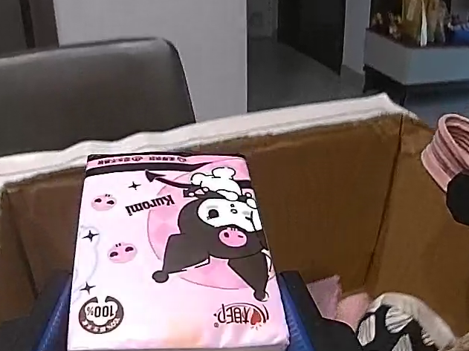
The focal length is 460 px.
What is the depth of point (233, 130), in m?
0.57
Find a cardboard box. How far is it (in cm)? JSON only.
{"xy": [350, 200], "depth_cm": 26.4}
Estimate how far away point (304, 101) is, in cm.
245.7
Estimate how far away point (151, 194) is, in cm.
12.4
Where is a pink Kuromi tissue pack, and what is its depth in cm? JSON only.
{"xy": [177, 301], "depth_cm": 9.8}
